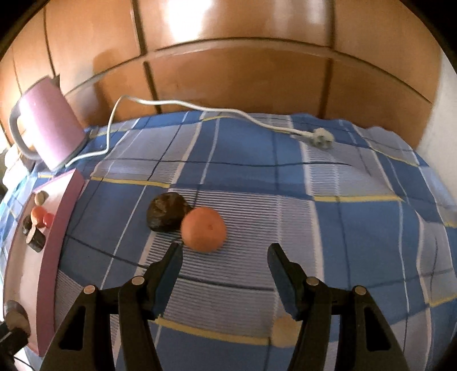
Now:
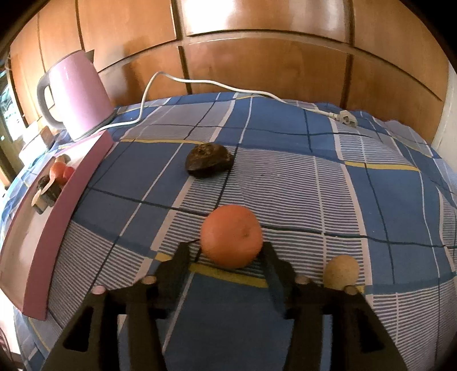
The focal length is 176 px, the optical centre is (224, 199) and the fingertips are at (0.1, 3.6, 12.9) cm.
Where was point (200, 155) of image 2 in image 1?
[158, 212]
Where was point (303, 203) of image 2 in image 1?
[259, 257]
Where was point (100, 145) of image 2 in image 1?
[72, 188]
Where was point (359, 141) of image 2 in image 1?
[332, 171]
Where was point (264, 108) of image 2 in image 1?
[231, 134]
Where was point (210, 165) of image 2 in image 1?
[168, 222]
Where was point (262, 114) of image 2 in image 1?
[228, 142]
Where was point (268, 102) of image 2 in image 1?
[235, 125]
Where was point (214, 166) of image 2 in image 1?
[172, 222]
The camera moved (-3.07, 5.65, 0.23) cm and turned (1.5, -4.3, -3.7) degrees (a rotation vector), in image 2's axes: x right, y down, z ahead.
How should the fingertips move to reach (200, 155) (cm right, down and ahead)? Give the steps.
Match in image 1: (158, 212)
Lens distortion: small
Without the rotation = (158, 212) rotated by (-1.5, 4.3, 3.7) degrees = (172, 212)
Disparity in y = 212 - 155 = 57 px
Pixels from centre = 212 - 199 = 13 px
Depth = (focal length × move down - pixels from centre × move ahead) / disparity = (176 × 5.65 - 13 × 0.23) / 57 = (994.4 - 2.99) / 57 = 991.41 / 57 = 17.4 cm
Right of the camera = (x - centre x) × depth / focal length = (200 - 224) × 17.4 / 176 = -2.4 cm
Down from the camera = (y - centre y) × depth / focal length = (155 - 199) × 17.4 / 176 = -4.3 cm
From the fingertips = (right, down, depth) - fingertips = (-2.4, -4.3, 17.4) - (0.1, 3.6, 12.9) = (-2.5, -7.9, 4.5) cm
If I closed now, would that point be between the fingertips? no
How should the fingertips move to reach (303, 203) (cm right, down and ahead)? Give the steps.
Match in image 1: (259, 257)
Lens distortion: small
Without the rotation = (259, 257) rotated by (-1.5, 4.3, 3.7) degrees = (269, 266)
Disparity in y = 266 - 203 = 63 px
Pixels from centre = 266 - 199 = 67 px
Depth = (focal length × move down - pixels from centre × move ahead) / disparity = (176 × 5.65 - 67 × 0.23) / 63 = (994.4 - 15.41) / 63 = 978.99 / 63 = 15.5 cm
Right of the camera ≈ 7.4 cm
Down from the camera ≈ 0.4 cm
From the fingertips = (right, down, depth) - fingertips = (7.4, 0.4, 15.5) - (0.1, 3.6, 12.9) = (7.3, -3.2, 2.6) cm
If I closed now, would that point be between the fingertips? no
